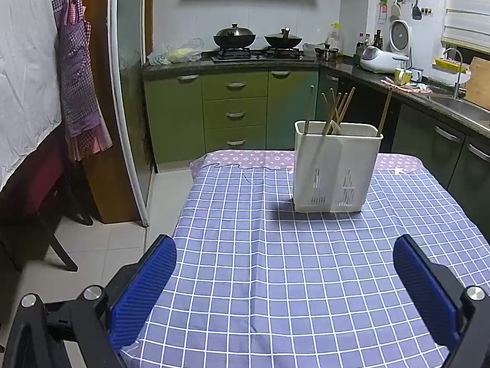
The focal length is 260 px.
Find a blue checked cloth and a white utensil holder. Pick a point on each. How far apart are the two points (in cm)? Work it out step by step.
Blue checked cloth: pixel (282, 310), depth ≈ 30.8 cm
White utensil holder: pixel (333, 167), depth ≈ 44.1 cm
Difference in the image plane ≈ 20.4 cm
Depth difference = 44.1 - 30.8 = 13.3 cm
Distance = sqrt(difference in the image plane^2 + depth difference^2) = sqrt(20.4^2 + 13.3^2) = 24.4 cm
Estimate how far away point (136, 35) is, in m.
1.400
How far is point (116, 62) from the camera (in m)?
0.950
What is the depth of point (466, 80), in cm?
125.5
